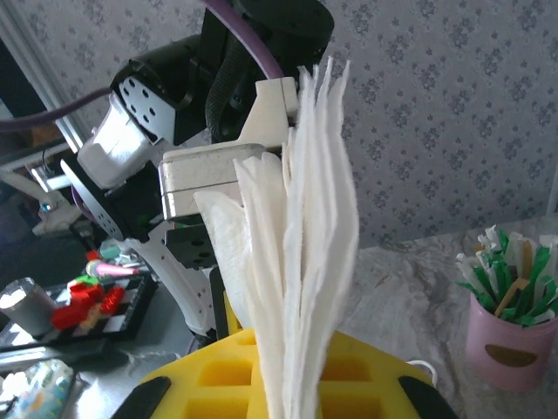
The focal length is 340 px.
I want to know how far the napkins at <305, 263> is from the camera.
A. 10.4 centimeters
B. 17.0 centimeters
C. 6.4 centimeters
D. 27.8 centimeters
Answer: C. 6.4 centimeters
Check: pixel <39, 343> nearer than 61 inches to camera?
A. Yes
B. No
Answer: A. Yes
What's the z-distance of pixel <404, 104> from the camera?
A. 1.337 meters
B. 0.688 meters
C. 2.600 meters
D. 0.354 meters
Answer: B. 0.688 meters
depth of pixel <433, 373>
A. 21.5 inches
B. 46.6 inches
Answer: A. 21.5 inches
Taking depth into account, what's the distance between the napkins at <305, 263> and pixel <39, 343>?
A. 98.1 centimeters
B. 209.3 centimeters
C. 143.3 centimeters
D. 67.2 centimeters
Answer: A. 98.1 centimeters
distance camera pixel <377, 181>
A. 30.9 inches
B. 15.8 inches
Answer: A. 30.9 inches
